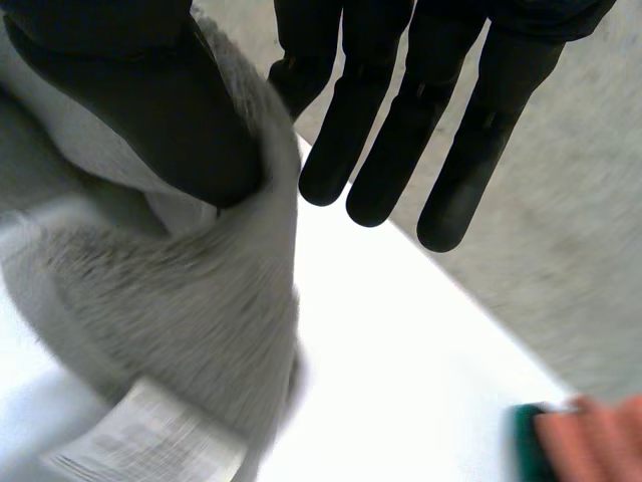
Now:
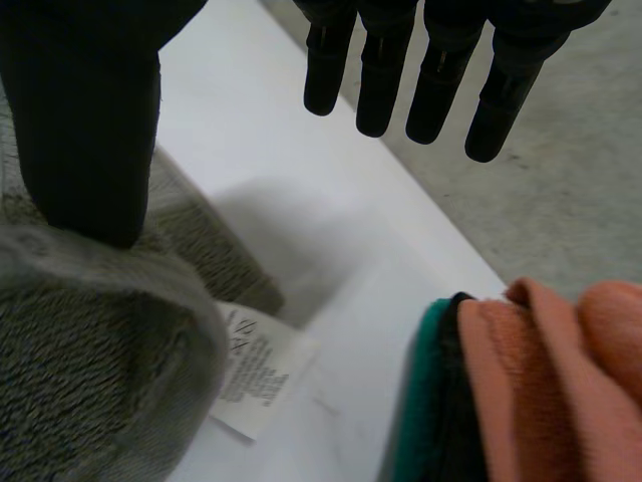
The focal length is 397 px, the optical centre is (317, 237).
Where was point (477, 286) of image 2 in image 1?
[535, 383]
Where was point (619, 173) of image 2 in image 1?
[633, 286]
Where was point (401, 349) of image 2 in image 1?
[502, 447]
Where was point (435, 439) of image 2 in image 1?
out of view
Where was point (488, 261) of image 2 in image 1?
[537, 357]
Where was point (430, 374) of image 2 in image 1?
[528, 465]
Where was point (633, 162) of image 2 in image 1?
out of view
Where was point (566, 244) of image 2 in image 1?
[601, 342]
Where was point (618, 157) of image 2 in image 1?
[630, 274]
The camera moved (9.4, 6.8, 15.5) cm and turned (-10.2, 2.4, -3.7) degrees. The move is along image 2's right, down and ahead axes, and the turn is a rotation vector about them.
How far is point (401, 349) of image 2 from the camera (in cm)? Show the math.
Same point in image 1: (502, 447)
Lens distortion: small
With the camera's turn undone = (502, 447) rotated by (10.2, -2.4, 3.7) degrees = (459, 371)
Parallax in x = 459 − 401 = 58 px
Pixels from centre = 459 − 317 = 142 px
Depth = (focal length × move right − pixels from centre × move ahead) ÷ parallax = (397 × 9.4 − 142 × 15.5) ÷ 58 = (3731.8 − 2201) ÷ 58 = 1530.8 ÷ 58 = 26.4 cm
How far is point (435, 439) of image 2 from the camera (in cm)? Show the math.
Same point in image 1: out of view, so can't triangulate
Depth by eye ≈ 19.1 cm
